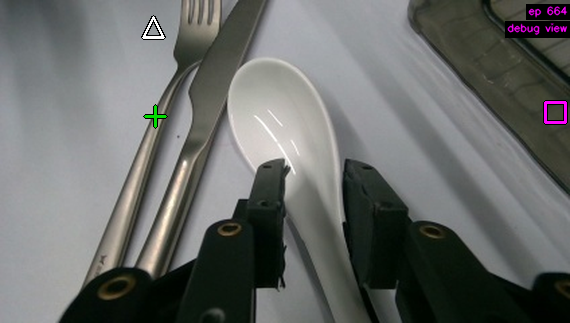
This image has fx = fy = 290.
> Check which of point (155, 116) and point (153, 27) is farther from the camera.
point (153, 27)
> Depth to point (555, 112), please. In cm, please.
9.0 cm
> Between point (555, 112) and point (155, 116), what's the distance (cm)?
15.4 cm
